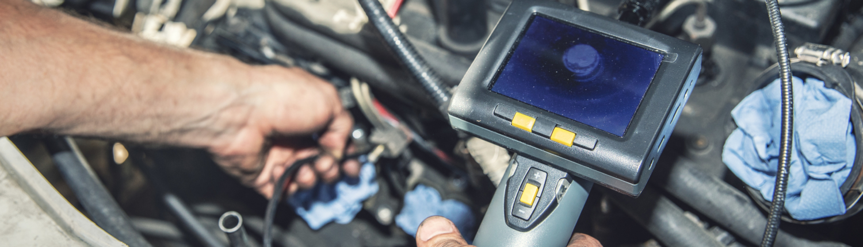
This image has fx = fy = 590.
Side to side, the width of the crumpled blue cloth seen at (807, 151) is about 0.085 m.
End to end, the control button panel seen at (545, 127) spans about 0.054 m.
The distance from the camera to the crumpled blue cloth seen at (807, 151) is 0.328 m.
